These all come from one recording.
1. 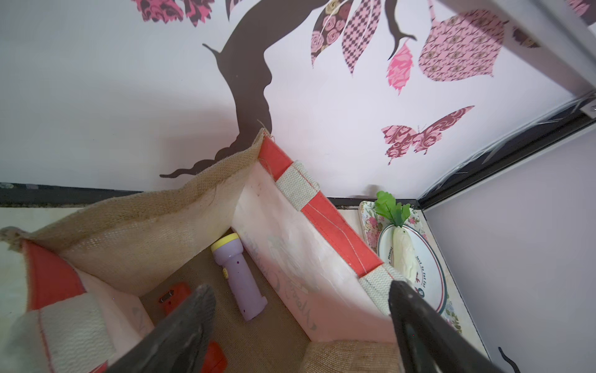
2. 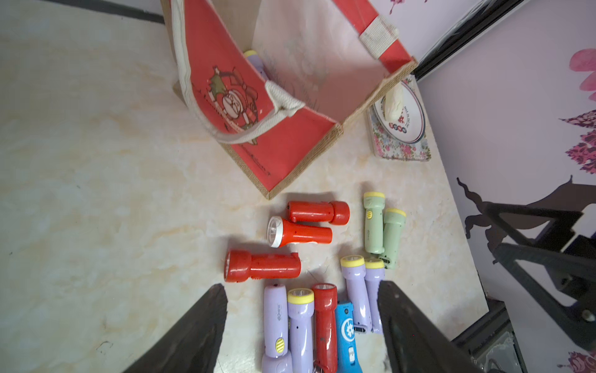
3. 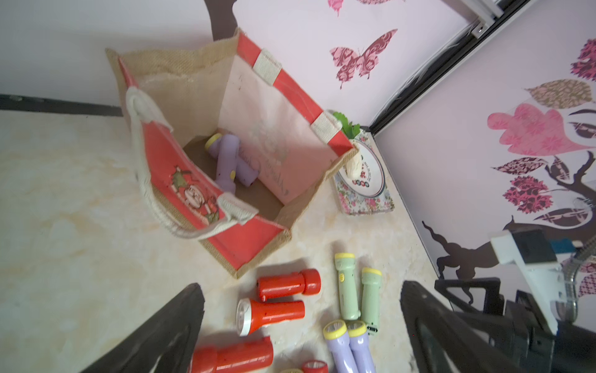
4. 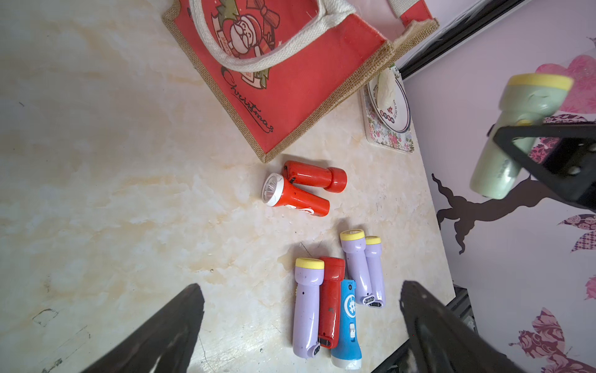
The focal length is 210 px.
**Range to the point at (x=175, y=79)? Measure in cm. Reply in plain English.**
Depth: 29.7 centimeters.

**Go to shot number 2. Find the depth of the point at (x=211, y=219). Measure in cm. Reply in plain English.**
Somewhere near 34.1 centimeters.

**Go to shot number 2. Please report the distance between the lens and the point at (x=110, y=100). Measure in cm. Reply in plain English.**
Approximately 31.9 centimeters.

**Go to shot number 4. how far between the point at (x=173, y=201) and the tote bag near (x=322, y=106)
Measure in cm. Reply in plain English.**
The distance is about 21.4 centimeters.

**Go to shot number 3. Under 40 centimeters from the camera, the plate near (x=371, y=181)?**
Nope.

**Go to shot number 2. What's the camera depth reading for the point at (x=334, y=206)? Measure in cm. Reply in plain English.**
The camera is 40.6 centimeters from the point at (x=334, y=206).

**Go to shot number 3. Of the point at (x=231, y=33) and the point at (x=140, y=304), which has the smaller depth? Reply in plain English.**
That would be the point at (x=140, y=304).

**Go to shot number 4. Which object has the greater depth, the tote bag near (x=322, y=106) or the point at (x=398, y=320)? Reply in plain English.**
The point at (x=398, y=320) sits farther back.

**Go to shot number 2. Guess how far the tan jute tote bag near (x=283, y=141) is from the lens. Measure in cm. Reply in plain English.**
It's roughly 25.7 centimeters from the lens.

